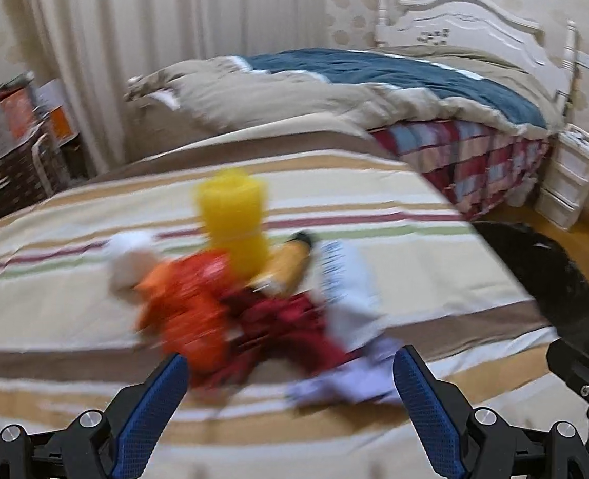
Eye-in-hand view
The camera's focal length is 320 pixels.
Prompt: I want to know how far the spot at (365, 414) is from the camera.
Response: I'd estimate 14.3 centimeters.

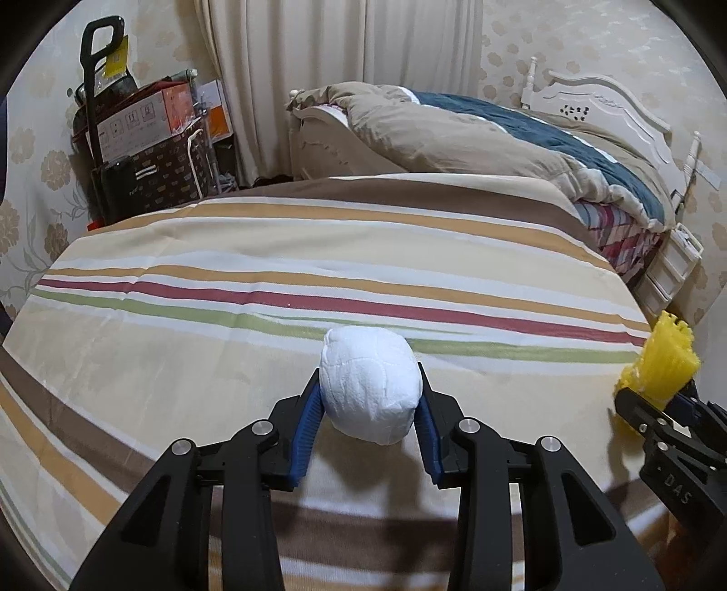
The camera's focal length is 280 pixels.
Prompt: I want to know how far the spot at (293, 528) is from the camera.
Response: I'd estimate 9.1 centimeters.

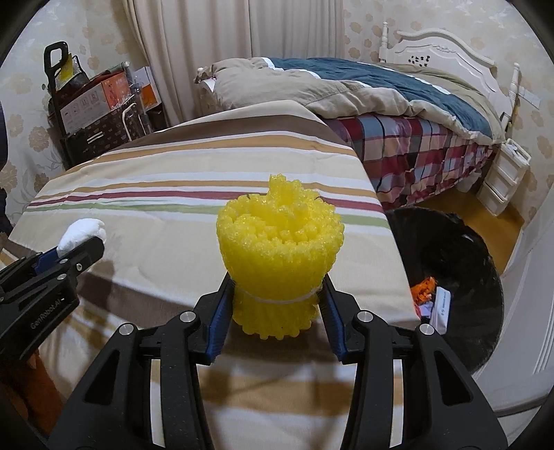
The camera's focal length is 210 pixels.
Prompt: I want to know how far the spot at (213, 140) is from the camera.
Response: I'd estimate 29.9 centimeters.

